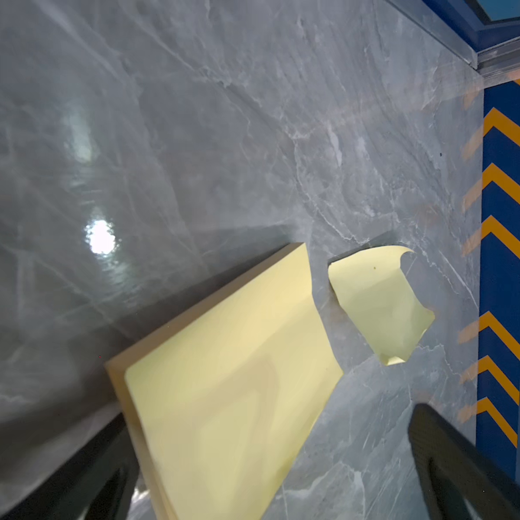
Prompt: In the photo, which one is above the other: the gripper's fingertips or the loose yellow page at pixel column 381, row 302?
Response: The loose yellow page at pixel column 381, row 302

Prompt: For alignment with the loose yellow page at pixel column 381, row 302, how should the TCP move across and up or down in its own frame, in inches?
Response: 2.9 in to the right, 1.5 in down

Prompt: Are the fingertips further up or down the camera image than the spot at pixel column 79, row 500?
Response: Up

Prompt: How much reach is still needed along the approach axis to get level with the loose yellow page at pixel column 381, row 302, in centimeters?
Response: Around 11.4 cm

